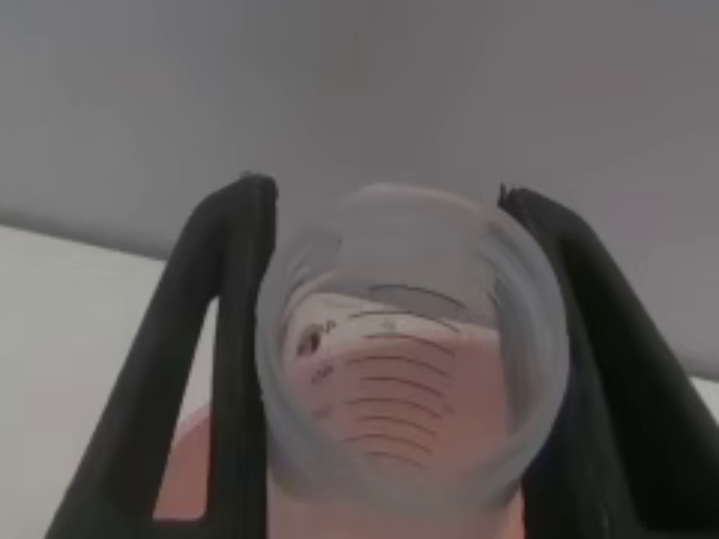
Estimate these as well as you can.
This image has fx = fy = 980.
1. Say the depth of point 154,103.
approximately 29.2 centimeters
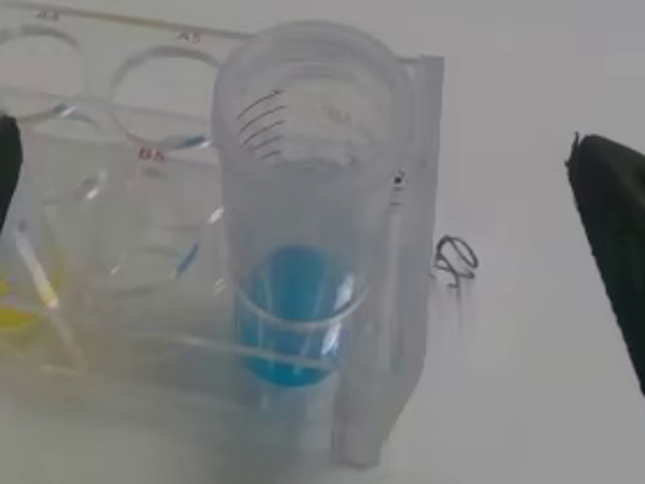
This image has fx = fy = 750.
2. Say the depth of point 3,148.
approximately 10.7 centimeters
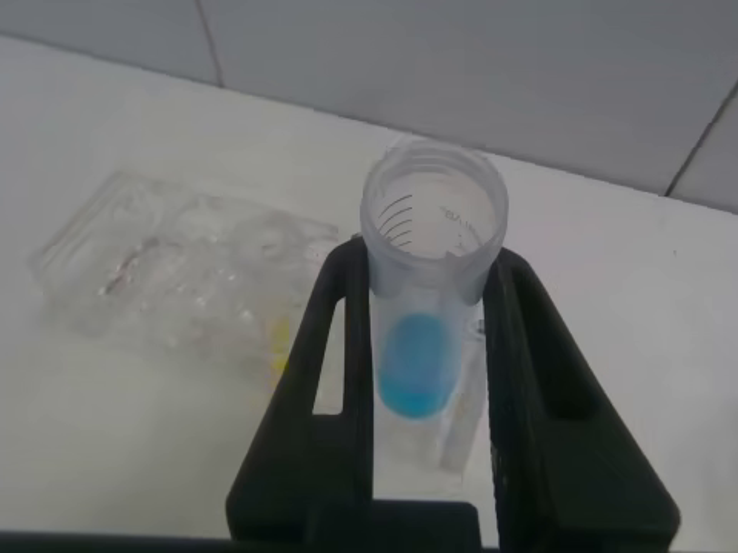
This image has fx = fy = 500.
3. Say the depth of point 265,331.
approximately 30.7 centimeters
